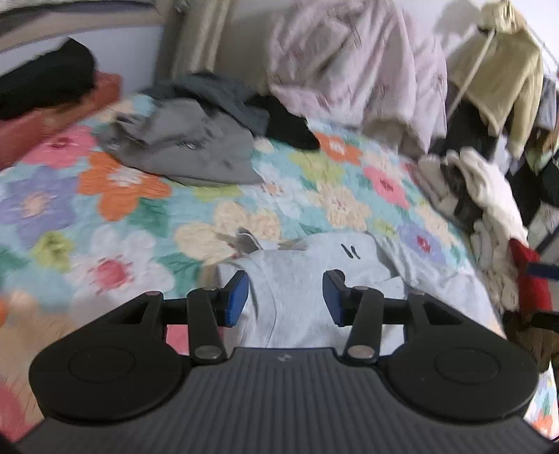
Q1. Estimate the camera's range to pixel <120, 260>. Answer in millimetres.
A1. 267 mm

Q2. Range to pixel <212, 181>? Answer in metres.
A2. 0.414 m

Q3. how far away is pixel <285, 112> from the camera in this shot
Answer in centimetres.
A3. 73.2 cm

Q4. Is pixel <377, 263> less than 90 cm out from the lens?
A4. Yes

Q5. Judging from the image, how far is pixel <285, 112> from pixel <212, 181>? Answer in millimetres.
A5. 425 mm

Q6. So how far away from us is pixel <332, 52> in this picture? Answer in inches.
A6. 34.0 in

